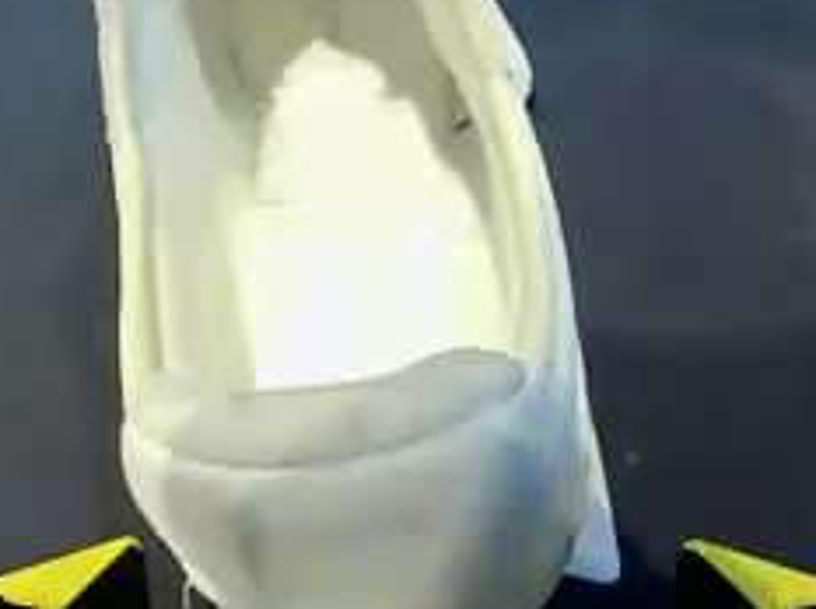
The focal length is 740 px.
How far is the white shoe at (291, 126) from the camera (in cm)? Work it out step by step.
Real size ≈ 7.3 cm
Endpoints: (113, 157), (527, 85)
Size in the image = √((527 − 113)² + (157 − 85)²) = 420 px
Distance = focal length × real size ÷ size in the image = 740 × 7.3 ÷ 420 = 12.9 cm
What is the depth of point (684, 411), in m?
0.18
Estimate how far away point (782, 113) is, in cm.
22.4
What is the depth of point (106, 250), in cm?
23.0
